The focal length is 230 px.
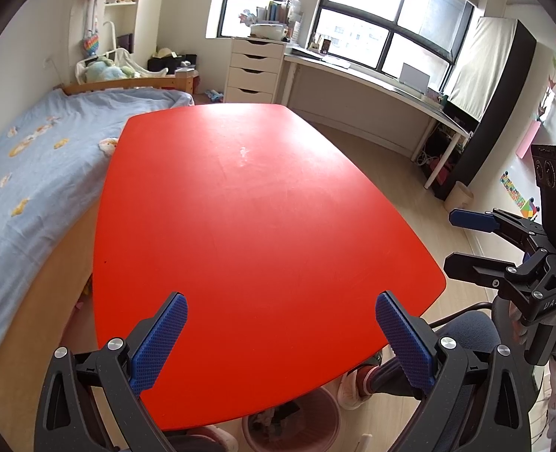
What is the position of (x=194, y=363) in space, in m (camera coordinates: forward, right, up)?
(0.185, -0.083, -0.134)

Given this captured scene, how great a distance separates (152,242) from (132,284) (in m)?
0.07

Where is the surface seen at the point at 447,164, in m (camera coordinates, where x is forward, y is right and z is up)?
(1.408, 1.343, 0.496)

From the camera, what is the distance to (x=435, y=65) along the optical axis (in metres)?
1.38

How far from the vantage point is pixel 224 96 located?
136.0cm

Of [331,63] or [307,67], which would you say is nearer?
[331,63]

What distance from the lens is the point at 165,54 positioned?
4.644ft

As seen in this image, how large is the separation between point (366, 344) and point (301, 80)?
1994 millimetres

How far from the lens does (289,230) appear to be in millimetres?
330

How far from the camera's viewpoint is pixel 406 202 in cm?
136.1

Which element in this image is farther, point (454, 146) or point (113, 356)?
point (454, 146)

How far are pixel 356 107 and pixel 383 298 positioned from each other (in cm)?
205.7

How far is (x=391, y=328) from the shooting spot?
0.09 meters

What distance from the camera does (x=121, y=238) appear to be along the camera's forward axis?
26.1 centimetres

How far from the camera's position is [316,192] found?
0.40 meters

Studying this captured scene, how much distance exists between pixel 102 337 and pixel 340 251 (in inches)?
12.94

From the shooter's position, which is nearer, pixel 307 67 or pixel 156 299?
pixel 156 299

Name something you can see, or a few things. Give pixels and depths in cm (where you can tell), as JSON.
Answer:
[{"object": "red table", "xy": [264, 221], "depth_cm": 33.1}, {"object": "blue cover", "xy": [30, 166]}, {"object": "long desk", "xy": [372, 84], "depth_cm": 113.0}, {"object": "pink waste bin", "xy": [292, 432]}]
